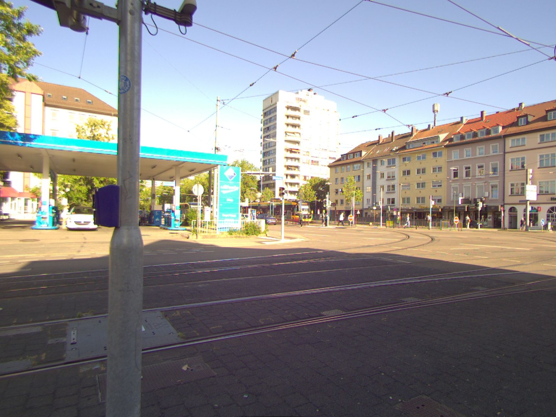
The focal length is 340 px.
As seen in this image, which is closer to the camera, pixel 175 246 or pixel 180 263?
pixel 180 263

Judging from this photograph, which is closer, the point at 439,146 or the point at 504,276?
the point at 504,276

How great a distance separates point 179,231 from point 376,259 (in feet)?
45.8

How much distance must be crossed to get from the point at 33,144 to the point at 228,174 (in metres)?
10.6

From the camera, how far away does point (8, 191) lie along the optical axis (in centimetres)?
4438

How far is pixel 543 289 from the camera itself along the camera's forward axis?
6356mm

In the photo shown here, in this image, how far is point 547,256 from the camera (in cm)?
1130

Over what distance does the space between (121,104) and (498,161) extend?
215 feet

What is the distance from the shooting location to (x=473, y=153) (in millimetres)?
59149

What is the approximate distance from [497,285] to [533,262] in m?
4.57

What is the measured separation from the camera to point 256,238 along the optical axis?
712 inches

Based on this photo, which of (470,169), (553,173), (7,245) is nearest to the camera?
(7,245)

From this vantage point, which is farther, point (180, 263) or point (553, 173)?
point (553, 173)

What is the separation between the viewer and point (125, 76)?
160 cm

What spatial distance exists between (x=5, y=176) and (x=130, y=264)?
5652 centimetres

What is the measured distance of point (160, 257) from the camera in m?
10.0

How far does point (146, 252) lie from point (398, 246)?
33.1ft

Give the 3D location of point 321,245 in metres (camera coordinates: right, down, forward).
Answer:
(1.80, 1.48, 14.13)

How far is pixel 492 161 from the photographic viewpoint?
2232 inches

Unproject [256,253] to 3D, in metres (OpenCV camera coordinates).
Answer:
(-0.68, 1.40, 11.04)

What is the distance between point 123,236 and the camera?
1691 centimetres

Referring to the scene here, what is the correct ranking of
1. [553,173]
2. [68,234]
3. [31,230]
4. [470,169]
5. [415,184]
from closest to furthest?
[68,234], [31,230], [553,173], [470,169], [415,184]

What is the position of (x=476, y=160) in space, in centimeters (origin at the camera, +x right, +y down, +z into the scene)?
(3388, -782, 5873)
